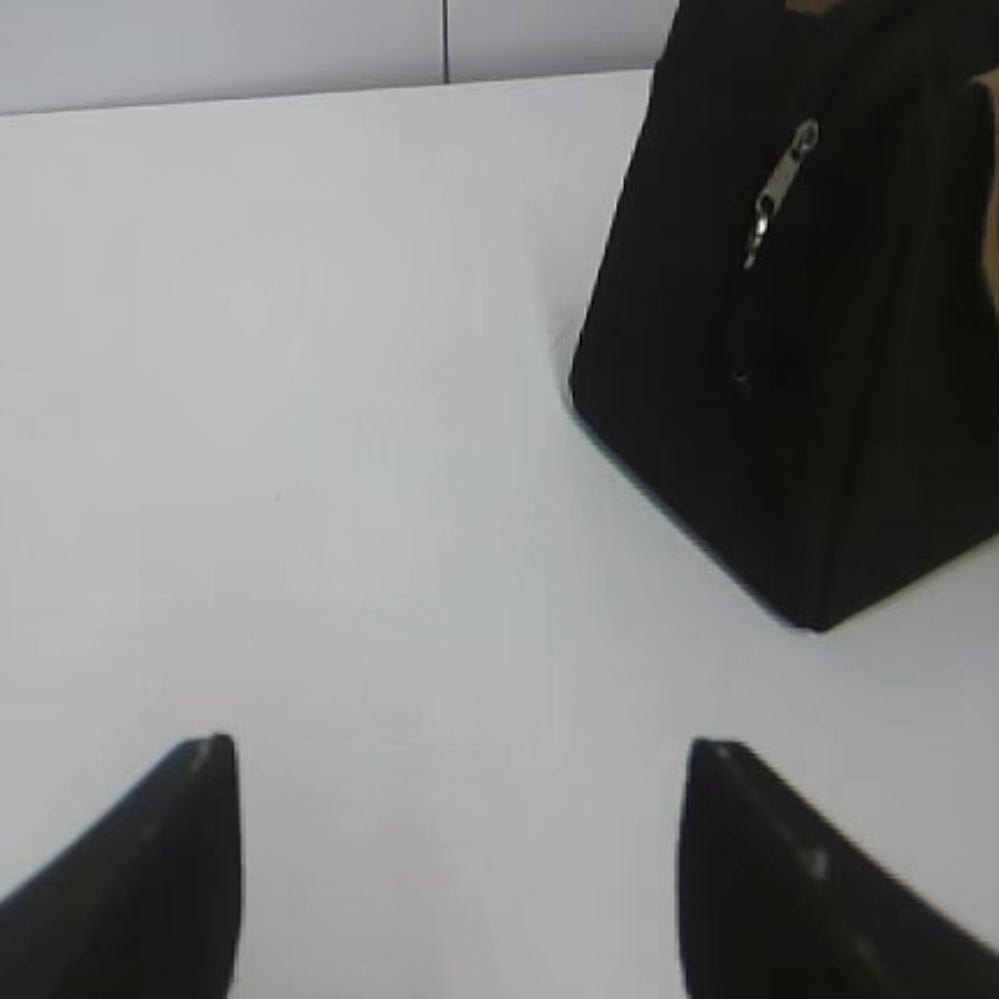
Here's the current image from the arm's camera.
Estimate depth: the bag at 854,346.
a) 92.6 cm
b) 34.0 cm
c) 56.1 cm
b
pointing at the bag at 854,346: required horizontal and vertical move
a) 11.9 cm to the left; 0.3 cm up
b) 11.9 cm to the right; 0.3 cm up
b
